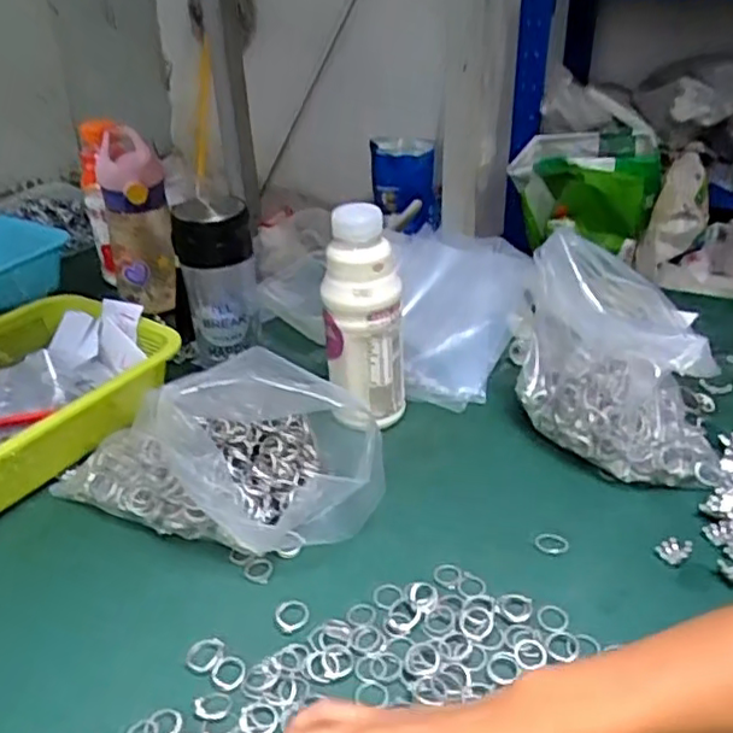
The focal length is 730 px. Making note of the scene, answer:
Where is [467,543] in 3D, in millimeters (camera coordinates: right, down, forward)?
(74, 129, 532)

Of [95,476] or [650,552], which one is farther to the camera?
[95,476]

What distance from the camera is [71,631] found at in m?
0.466

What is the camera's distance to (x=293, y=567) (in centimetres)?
50.7

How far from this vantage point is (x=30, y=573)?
1.662 ft

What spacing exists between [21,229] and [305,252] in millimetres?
362

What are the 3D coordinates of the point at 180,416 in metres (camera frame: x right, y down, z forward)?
(-0.127, 0.034, 0.497)

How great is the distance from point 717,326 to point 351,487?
0.488 m

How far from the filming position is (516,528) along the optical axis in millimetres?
541

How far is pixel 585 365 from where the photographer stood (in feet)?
2.027

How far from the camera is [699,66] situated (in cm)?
159.3

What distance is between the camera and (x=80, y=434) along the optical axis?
0.604 metres

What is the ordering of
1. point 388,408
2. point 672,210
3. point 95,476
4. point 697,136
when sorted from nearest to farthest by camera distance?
1. point 95,476
2. point 388,408
3. point 672,210
4. point 697,136

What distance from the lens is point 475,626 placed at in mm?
464

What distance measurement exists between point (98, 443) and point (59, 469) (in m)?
0.036

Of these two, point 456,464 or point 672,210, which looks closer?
point 456,464

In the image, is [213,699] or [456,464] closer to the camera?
[213,699]

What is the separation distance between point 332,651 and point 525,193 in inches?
60.29

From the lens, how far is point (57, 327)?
0.735 metres

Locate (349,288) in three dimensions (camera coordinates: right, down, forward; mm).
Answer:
(-14, -62, 581)

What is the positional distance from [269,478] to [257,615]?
11.5 centimetres

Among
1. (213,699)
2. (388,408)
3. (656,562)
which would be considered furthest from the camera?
(388,408)

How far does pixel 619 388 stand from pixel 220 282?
36.0 centimetres
